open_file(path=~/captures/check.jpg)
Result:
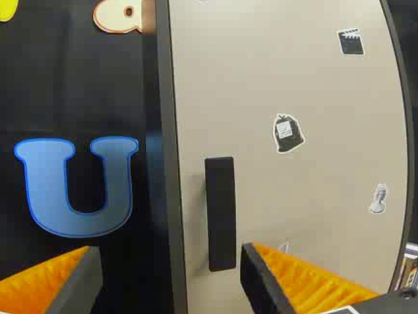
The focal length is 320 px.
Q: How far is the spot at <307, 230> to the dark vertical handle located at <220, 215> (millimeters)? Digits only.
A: 131
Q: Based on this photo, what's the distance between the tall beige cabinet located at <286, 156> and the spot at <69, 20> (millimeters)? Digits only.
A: 715
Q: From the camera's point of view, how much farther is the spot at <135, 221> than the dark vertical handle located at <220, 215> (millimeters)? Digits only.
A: 496
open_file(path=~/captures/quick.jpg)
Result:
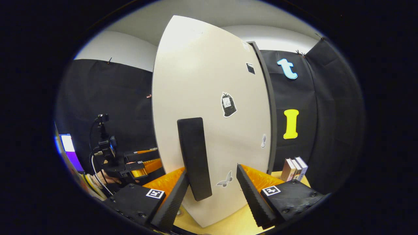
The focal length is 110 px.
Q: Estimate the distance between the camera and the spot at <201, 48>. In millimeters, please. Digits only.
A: 156
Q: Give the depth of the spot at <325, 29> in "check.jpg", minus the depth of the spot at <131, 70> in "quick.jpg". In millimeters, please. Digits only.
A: -556
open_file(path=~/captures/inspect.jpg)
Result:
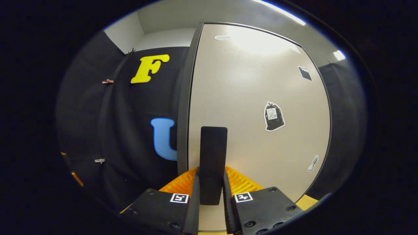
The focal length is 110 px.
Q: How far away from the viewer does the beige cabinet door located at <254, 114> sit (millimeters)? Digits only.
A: 150
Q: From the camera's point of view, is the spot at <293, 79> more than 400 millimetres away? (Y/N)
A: N.
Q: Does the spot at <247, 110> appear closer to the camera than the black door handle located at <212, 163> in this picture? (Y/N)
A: N.
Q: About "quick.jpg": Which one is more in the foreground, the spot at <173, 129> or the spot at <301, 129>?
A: spot at <173, 129>
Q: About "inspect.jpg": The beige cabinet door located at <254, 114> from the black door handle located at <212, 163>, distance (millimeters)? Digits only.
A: 99
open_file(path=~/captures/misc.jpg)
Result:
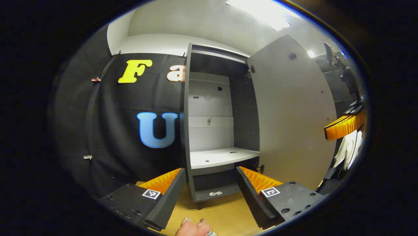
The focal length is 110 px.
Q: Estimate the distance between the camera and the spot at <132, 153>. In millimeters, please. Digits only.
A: 623
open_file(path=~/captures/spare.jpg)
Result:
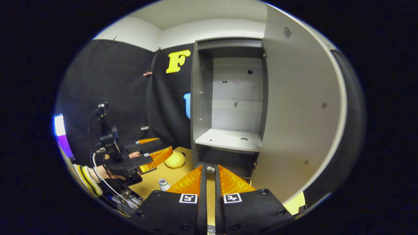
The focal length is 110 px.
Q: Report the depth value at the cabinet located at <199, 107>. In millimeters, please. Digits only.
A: 492
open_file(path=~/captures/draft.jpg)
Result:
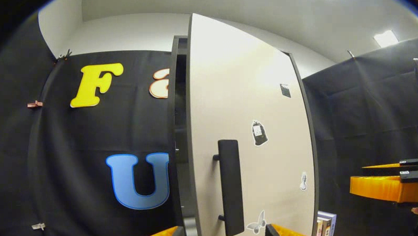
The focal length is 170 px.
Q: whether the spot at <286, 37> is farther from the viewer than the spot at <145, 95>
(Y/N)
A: Y.
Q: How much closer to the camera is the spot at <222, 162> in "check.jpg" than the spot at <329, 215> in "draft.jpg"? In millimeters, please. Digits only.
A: 199
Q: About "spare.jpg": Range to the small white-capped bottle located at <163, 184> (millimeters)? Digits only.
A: 274
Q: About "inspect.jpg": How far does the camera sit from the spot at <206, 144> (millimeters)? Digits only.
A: 105
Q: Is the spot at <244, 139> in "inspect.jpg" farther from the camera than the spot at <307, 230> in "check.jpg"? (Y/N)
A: N.
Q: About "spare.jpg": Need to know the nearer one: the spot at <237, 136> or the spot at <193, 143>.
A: spot at <193, 143>
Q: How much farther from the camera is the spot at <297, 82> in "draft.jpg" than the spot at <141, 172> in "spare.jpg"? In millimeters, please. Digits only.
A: 269
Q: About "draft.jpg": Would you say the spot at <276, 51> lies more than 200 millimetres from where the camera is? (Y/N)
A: Y.
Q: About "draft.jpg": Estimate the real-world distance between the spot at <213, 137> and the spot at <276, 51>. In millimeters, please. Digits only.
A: 380
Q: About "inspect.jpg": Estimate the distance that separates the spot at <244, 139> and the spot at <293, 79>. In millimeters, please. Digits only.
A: 169
